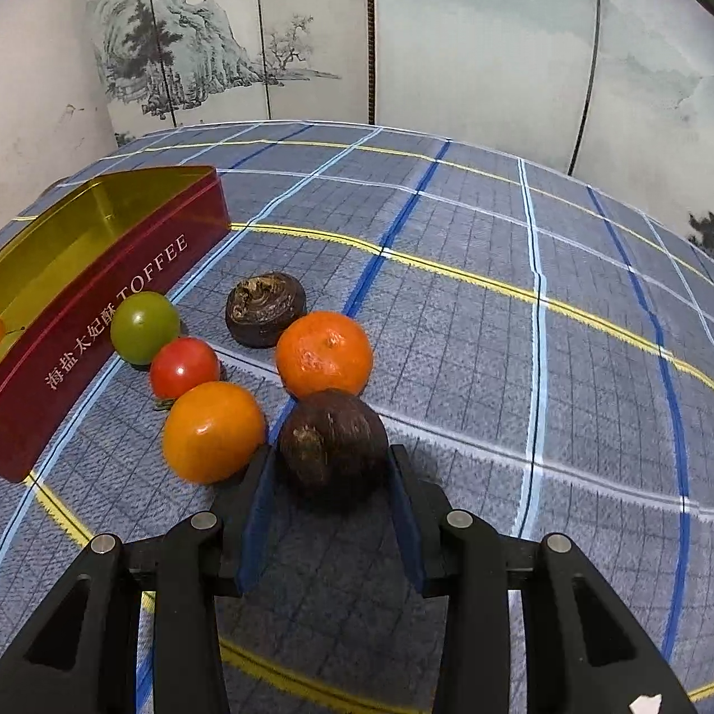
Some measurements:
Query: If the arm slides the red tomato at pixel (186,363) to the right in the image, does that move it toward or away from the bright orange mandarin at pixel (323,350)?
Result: toward
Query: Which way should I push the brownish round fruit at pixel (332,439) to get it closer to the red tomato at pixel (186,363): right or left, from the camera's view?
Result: left
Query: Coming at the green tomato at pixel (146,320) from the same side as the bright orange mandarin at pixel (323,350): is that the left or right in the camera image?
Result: right
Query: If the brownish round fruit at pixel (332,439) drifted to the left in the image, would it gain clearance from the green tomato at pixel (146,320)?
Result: no
